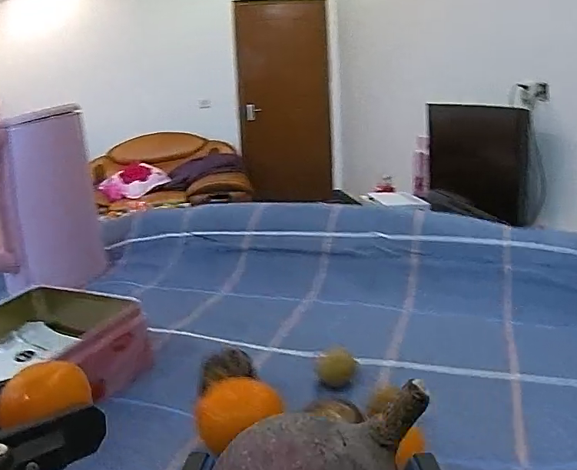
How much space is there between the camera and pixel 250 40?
4225 millimetres

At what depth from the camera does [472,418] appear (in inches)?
9.61

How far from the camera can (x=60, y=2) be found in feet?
12.55

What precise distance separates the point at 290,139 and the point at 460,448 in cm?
439.2

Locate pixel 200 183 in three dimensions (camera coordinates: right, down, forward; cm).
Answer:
(-64.5, -39.5, 347.3)

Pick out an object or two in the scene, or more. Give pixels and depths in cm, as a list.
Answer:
- pink tin (118, 341): 30.0 cm
- stem (399, 417): 9.3 cm

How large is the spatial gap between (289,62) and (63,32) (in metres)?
2.20

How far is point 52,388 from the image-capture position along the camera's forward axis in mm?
144

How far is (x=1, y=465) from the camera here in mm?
98

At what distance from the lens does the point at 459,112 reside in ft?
6.17

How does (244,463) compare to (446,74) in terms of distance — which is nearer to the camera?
(244,463)

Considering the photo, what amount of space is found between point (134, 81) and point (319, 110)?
1756mm

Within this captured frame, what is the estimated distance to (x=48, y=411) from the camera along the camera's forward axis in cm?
14.0

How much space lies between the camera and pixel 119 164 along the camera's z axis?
3827mm

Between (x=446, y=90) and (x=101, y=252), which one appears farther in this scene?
(x=446, y=90)

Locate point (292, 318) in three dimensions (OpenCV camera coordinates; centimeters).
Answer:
(0.3, 6.9, 38.8)

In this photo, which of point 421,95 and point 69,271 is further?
point 421,95

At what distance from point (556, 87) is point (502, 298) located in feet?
4.68
